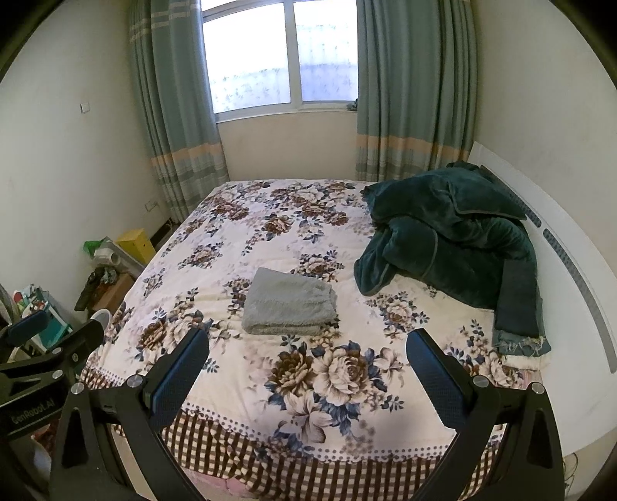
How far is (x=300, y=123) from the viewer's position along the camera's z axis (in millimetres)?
1566

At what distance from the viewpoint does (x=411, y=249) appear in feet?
2.661

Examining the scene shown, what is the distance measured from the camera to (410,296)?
85.0 centimetres

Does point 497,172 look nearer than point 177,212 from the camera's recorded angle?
Yes

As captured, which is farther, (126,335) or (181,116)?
(181,116)

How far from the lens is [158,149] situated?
1.657 meters

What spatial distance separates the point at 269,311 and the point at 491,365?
2.668 ft

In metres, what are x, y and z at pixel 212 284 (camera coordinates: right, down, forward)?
(-0.406, 0.094, 0.937)

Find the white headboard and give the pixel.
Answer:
(570,269)

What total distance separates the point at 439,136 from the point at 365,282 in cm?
129.3

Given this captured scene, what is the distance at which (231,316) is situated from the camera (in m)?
0.816

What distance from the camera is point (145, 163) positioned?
1.726 m

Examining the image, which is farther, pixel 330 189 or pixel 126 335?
pixel 330 189

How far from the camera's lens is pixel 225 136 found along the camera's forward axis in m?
1.685

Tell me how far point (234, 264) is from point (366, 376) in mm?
717

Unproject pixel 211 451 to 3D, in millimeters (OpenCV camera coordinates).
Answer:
(-270, 526, 453)

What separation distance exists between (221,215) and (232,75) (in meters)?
1.275

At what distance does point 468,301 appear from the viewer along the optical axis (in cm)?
77.5
